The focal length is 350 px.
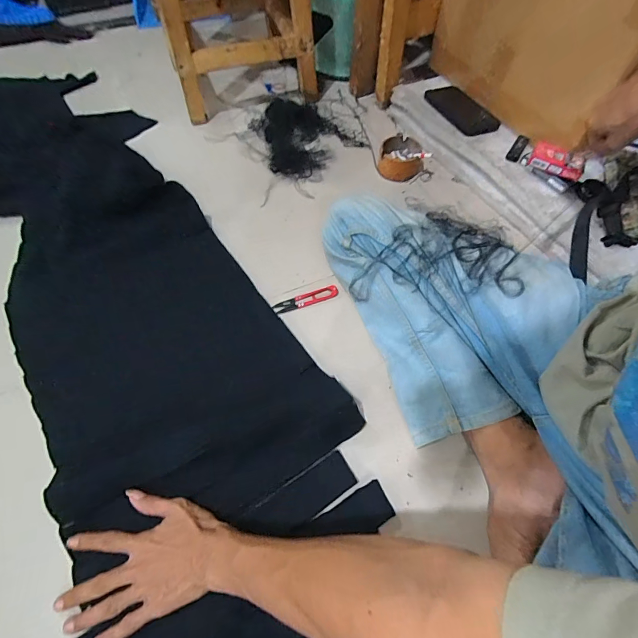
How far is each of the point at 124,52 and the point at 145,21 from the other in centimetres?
15.9

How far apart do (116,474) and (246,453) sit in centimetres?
15.4

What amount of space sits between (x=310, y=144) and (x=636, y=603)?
808 mm

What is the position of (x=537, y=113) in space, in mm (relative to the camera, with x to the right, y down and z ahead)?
(385, -361, 622)

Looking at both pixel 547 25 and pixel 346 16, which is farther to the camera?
pixel 346 16

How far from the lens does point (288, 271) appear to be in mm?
605

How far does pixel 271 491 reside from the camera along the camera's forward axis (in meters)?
0.423

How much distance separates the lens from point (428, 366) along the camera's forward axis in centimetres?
45.9

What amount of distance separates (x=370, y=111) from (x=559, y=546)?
0.877 meters

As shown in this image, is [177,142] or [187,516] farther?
[177,142]

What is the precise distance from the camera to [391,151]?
2.385 feet

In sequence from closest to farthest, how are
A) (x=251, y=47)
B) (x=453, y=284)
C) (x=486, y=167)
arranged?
(x=453, y=284)
(x=486, y=167)
(x=251, y=47)

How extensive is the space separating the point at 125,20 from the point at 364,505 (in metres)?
1.526

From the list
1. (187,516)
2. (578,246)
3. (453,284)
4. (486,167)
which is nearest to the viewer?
(187,516)

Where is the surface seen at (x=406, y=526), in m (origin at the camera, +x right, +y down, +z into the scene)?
(0.099, 0.236, 0.404)

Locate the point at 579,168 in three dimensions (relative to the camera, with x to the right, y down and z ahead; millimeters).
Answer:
(425, -246, 578)

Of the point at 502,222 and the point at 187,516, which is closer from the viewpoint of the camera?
the point at 187,516

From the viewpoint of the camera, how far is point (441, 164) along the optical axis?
2.432 feet

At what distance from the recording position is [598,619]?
0.133 metres

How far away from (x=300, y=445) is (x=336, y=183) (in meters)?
0.513

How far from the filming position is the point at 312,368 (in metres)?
0.502

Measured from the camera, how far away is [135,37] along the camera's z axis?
1.106m

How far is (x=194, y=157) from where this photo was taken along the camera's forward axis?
0.767m
